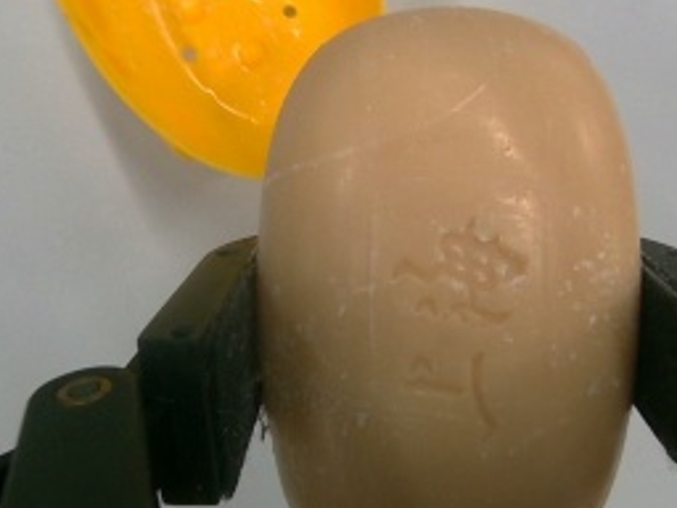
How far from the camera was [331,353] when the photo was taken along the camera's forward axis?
7.1 centimetres

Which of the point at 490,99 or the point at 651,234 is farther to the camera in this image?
the point at 651,234

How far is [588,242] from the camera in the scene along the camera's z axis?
0.07 meters

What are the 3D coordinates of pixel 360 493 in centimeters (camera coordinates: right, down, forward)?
(0.3, 3.1, 7.4)

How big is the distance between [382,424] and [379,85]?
0.135ft

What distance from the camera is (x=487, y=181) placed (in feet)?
0.21

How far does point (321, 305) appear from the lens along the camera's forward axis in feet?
0.23

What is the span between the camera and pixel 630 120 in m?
0.19

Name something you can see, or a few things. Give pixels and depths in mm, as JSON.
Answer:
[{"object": "soap", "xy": [448, 289], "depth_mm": 66}]

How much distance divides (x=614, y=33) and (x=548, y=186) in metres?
0.16

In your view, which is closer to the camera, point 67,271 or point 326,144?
point 326,144

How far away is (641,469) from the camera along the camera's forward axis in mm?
180

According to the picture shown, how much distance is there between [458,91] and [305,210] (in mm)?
23

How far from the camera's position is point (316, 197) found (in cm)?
7.0

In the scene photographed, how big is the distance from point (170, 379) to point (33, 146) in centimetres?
15.4

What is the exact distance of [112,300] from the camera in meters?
0.19

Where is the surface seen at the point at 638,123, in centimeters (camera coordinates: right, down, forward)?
(10.5, -4.6, 19.1)
